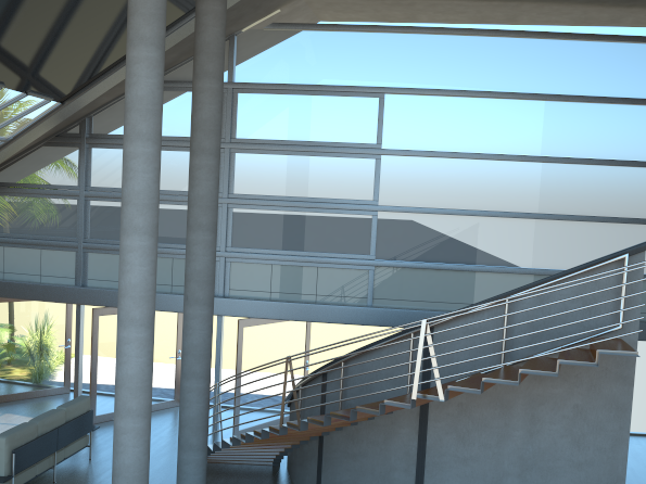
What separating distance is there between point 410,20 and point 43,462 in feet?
31.7

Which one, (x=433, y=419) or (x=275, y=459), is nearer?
(x=433, y=419)

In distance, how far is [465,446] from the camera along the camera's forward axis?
10.7m

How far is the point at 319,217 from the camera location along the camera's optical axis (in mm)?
15659

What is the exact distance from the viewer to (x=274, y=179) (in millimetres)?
15713

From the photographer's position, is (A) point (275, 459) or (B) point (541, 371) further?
(A) point (275, 459)

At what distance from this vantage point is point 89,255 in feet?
53.6

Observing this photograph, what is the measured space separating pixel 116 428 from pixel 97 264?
7.10 meters

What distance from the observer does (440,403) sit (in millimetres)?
10809

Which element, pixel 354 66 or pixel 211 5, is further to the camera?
pixel 354 66

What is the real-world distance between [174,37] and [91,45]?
4.89 feet

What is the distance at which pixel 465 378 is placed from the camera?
10.5m

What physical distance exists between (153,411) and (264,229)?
4107mm

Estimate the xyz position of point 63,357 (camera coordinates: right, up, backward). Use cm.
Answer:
(-498, -221, -1817)

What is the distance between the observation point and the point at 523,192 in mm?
15511

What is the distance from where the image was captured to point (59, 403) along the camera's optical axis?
57.0 feet

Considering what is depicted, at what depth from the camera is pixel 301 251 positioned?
51.5 feet

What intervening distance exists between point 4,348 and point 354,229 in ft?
22.3

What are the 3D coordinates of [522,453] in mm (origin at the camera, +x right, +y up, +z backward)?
(2154, -2280, -10381)

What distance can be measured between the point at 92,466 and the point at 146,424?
426 cm

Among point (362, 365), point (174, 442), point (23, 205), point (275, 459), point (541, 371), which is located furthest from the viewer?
point (23, 205)

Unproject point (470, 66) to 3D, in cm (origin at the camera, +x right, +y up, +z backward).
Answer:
(232, 275, -1547)

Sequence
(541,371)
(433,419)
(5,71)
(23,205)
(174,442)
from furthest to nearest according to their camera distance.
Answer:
(23,205) → (174,442) → (5,71) → (433,419) → (541,371)
